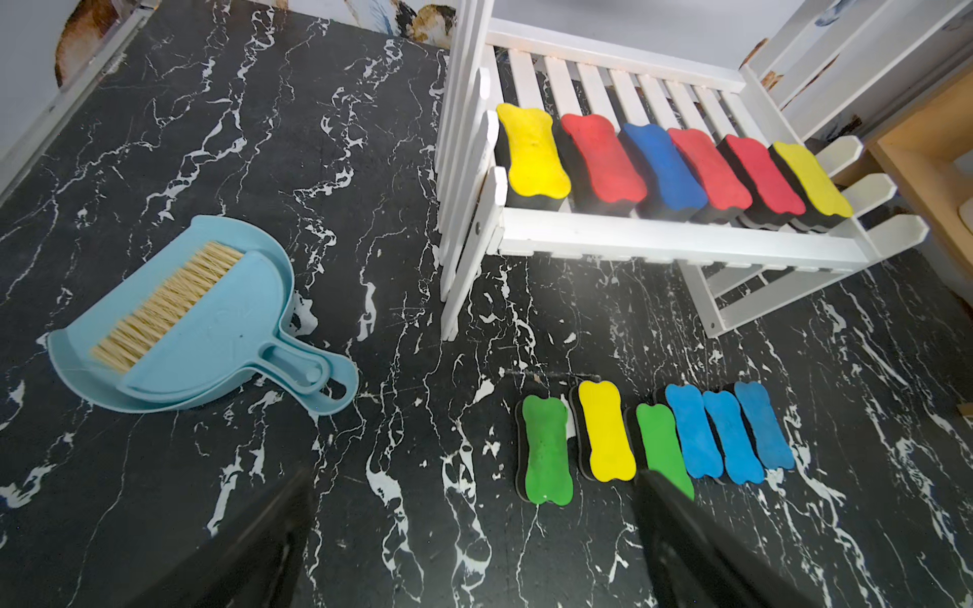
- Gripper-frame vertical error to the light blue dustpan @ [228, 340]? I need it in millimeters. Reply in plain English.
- Move 47 mm down.
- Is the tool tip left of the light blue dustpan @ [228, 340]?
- no
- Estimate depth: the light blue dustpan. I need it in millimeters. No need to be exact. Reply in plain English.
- Estimated at 241 mm.
